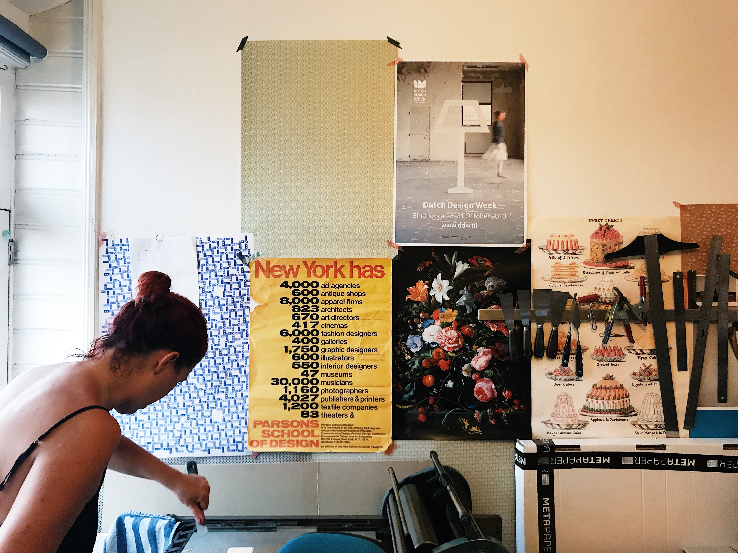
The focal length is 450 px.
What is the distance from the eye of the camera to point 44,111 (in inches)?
64.6

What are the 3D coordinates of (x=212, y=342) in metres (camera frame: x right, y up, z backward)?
(-0.56, -0.24, -1.61)

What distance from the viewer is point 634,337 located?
1.59 metres

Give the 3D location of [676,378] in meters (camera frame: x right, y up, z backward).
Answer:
(1.09, -0.36, -1.59)

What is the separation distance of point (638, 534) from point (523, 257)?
1.01 metres

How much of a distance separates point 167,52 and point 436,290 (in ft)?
4.22

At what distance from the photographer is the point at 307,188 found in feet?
5.26

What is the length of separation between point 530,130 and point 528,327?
2.30 ft

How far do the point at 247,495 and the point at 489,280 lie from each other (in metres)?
1.12

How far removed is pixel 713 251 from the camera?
5.21ft

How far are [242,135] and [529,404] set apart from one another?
55.1 inches

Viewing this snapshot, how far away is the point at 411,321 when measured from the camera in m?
1.60

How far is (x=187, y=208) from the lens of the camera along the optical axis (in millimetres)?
1620

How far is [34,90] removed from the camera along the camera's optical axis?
1.64 meters

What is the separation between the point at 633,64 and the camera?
160 centimetres

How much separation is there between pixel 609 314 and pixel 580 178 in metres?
0.50

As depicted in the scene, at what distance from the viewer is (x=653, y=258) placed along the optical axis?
1581 mm

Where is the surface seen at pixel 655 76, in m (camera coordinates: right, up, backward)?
(1.02, 0.71, -1.60)
